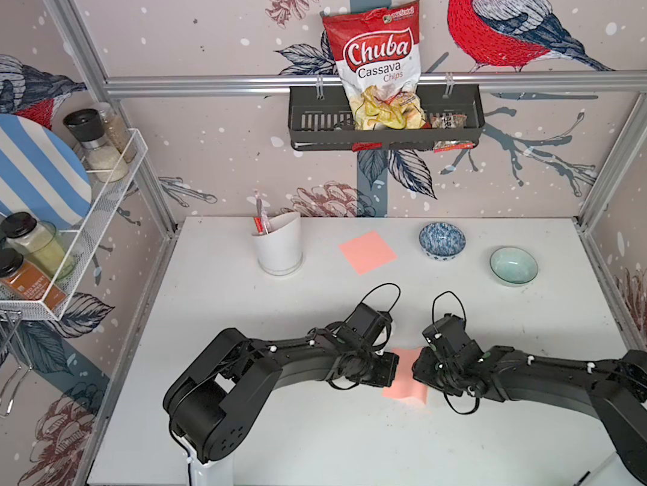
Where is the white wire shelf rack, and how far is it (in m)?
(44, 285), 0.645 m
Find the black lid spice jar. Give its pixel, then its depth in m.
(107, 163), 0.849 m
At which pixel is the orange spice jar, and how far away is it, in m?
(30, 281), 0.634 m
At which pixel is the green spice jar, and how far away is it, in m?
(38, 243), 0.656 m
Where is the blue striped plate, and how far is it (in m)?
(44, 179), 0.752 m
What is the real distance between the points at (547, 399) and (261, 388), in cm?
37.4
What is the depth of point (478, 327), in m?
0.65
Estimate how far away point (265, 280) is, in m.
1.11
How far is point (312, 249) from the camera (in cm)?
115.9
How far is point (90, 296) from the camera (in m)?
0.94
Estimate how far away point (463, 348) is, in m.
0.73
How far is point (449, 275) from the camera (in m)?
1.11
